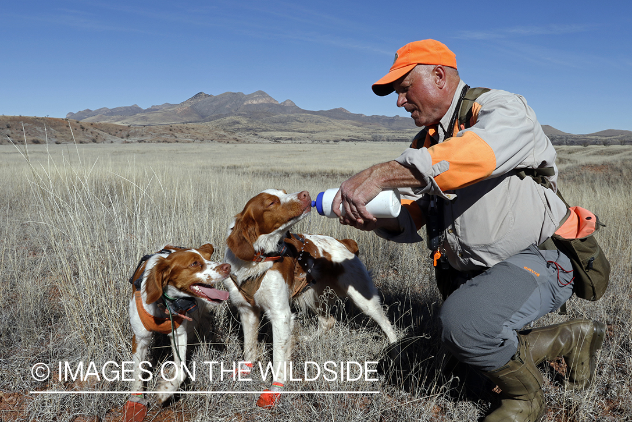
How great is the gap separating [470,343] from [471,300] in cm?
23

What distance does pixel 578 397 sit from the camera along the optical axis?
2525 millimetres

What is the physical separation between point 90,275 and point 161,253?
0.67 meters

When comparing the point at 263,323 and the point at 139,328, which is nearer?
the point at 139,328

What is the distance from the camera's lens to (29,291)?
3.52 meters

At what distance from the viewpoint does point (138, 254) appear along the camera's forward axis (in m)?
3.76

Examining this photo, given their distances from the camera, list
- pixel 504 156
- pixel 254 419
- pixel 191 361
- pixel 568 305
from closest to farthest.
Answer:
pixel 504 156 < pixel 254 419 < pixel 191 361 < pixel 568 305

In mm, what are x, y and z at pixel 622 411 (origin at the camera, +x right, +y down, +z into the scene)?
(1988, 1299, 2516)

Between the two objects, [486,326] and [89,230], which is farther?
[89,230]

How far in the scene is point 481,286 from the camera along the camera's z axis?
2.27 metres

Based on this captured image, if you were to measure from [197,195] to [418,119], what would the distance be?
647 cm

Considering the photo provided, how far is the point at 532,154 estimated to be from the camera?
233 centimetres

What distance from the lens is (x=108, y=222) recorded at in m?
6.69

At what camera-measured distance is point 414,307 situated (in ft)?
13.1

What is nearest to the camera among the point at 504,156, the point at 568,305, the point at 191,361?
the point at 504,156

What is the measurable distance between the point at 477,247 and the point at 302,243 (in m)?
1.61

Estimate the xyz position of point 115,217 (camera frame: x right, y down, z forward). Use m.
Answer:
(-1.98, 0.06, 3.79)

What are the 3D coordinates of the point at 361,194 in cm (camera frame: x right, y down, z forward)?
(26, -10, 220)

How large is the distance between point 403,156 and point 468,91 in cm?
94

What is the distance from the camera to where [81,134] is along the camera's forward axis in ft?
185

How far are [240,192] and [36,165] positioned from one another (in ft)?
27.8

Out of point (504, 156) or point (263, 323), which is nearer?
point (504, 156)

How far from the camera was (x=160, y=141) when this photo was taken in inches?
2262
